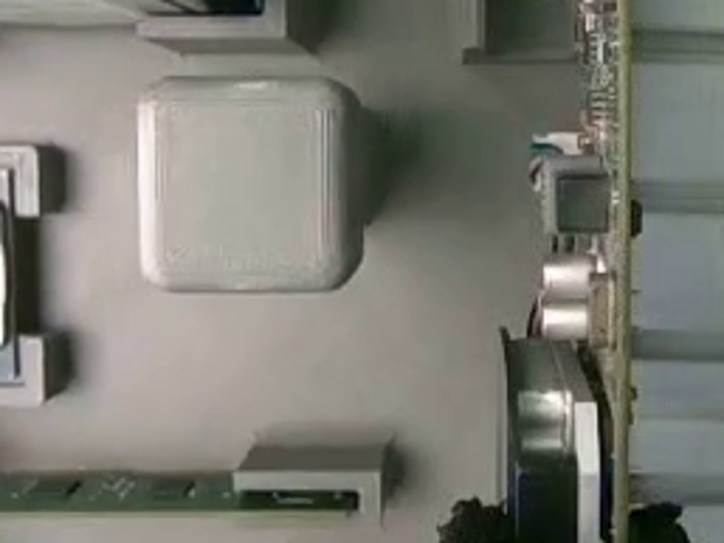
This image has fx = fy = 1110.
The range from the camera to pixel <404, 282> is 0.292m.
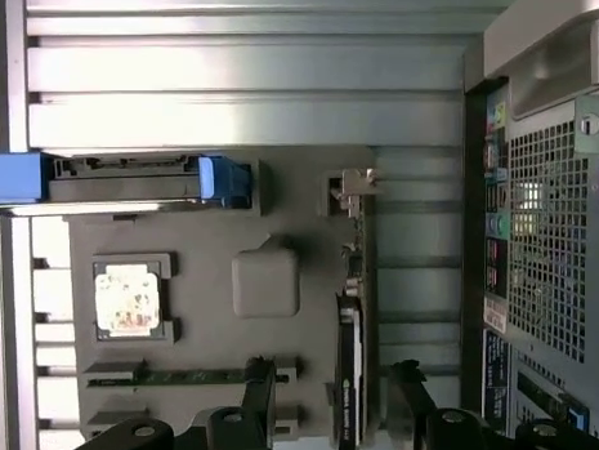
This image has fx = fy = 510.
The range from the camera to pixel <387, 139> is 0.360m.
